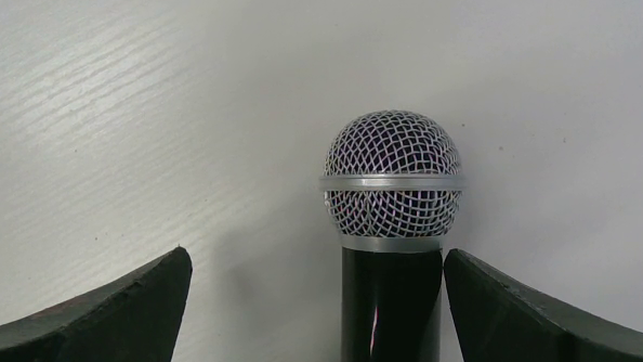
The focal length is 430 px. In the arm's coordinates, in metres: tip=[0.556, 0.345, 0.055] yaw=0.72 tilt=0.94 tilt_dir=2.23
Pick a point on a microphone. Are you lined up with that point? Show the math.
Microphone: pixel (392, 181)
Where the gripper would land if lowered vertically: (314, 255)
Gap right in the picture ≈ 0.019 m
Gap up in the picture ≈ 0.025 m
Picture right, in the arm's axes = (cos(yaw), sin(yaw)) = (cos(0.72), sin(0.72)) = (0.752, 0.659)
Picture up, in the arm's axes = (-sin(yaw), cos(yaw)) = (-0.659, 0.752)
Move = gap right × picture right + gap up × picture up = 0.019 × (0.752, 0.659) + 0.025 × (-0.659, 0.752) = (-0.002, 0.031) m
Target = tip + move = (0.556, 0.345) + (-0.002, 0.031) = (0.554, 0.376) m
Distance to move = √((-0.002)² + 0.031²) = 0.031 m
Lined up (within 0.02 m)? 0.031 ≥ 0.02, so no
